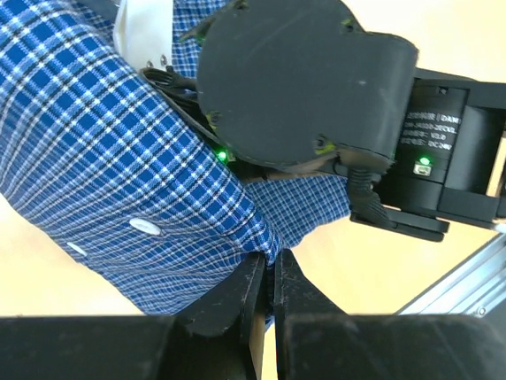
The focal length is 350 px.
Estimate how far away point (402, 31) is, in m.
0.344
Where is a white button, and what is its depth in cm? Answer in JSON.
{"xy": [142, 225], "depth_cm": 14.4}
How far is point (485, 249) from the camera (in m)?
0.448
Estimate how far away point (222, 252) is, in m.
0.143
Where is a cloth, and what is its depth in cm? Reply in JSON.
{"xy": [97, 154], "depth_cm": 11.6}
